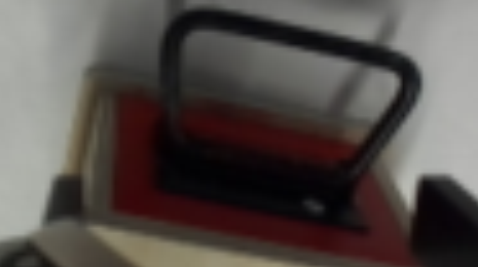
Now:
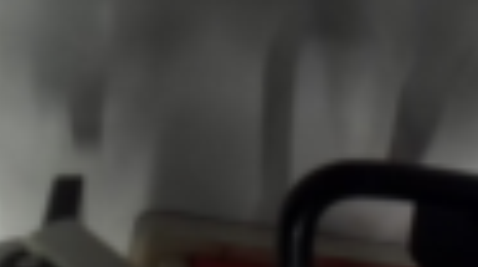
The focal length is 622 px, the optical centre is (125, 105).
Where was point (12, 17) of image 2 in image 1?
out of view
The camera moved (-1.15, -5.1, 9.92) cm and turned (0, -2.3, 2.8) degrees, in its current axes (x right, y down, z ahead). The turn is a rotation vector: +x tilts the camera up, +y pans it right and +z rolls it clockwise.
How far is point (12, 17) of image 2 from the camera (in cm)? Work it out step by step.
In image 1: out of view, so can't triangulate
Depth ≈ 15.8 cm
